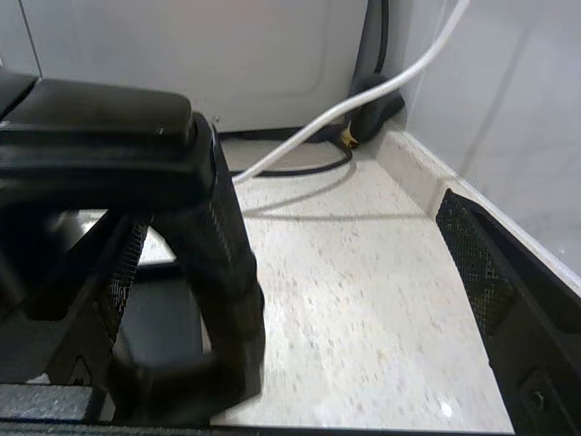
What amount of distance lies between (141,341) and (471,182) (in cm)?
29.4

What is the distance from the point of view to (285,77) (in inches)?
16.60

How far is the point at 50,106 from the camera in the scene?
8.0 cm

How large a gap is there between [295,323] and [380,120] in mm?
260

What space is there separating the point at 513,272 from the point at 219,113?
1.232ft

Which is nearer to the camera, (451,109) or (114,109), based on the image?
(114,109)

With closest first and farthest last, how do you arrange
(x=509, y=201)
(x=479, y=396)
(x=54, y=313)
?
1. (x=54, y=313)
2. (x=479, y=396)
3. (x=509, y=201)

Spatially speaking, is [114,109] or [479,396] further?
[479,396]

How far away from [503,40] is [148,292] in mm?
320

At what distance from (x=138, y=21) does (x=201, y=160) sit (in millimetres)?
324

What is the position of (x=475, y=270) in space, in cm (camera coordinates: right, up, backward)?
(4.7, -1.4, -10.3)

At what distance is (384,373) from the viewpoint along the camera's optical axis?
0.253 m

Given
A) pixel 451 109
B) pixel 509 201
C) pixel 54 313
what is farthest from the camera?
pixel 451 109

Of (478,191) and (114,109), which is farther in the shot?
(478,191)

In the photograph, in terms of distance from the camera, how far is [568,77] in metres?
0.265

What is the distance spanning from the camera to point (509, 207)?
317 millimetres

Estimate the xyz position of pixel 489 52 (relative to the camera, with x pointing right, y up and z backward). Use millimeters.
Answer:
(156, 130, -319)

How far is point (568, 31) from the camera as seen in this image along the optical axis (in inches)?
10.35

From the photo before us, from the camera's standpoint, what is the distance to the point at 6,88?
0.082 m

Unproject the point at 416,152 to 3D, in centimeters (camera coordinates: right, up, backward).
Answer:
(12.4, 6.4, -40.1)

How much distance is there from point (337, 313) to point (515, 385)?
204mm

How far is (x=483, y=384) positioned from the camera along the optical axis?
0.255 m

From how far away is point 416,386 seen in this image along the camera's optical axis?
0.814ft
